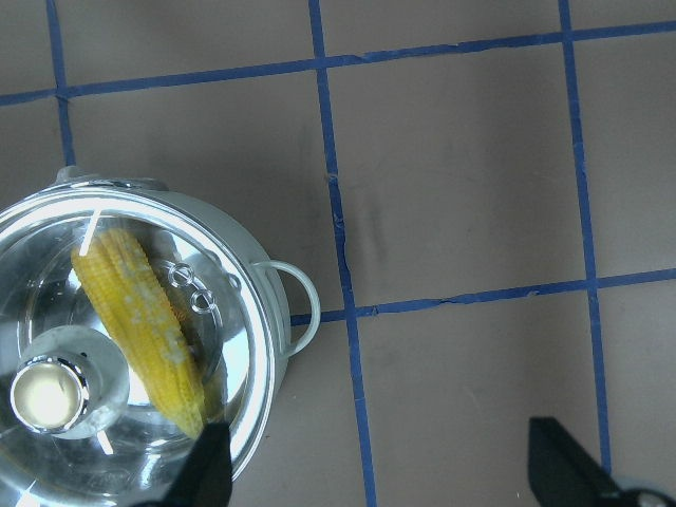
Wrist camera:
A string stretched from the spot at pixel (x=63, y=104) to the spot at pixel (x=652, y=123) would measure 55.5 cm.
The spot at pixel (x=595, y=397) sits 47.9 cm from the camera.
The camera sees the spot at pixel (x=652, y=123) at a depth of 46.7 cm.
Measured from the camera, the spot at pixel (x=42, y=129) is 44.9 cm away.
Between the spot at pixel (x=113, y=226) and the spot at pixel (x=63, y=104), the lens is nearest to the spot at pixel (x=113, y=226).
The distance from the camera to the spot at pixel (x=419, y=77) is 45.8 cm.
The depth of the spot at pixel (x=510, y=268) is 47.0 cm.
